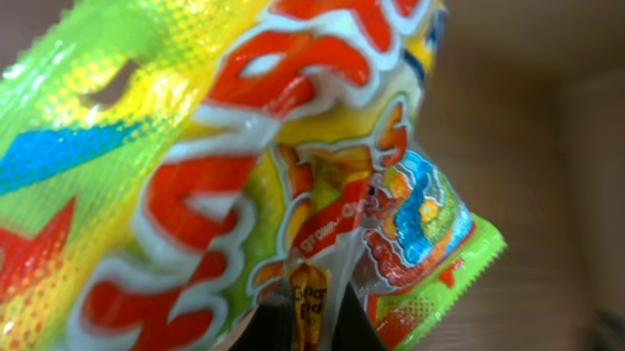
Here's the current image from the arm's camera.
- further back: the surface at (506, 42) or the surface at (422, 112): the surface at (506, 42)
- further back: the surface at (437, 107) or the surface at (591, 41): the surface at (591, 41)
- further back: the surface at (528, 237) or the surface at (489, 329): the surface at (528, 237)
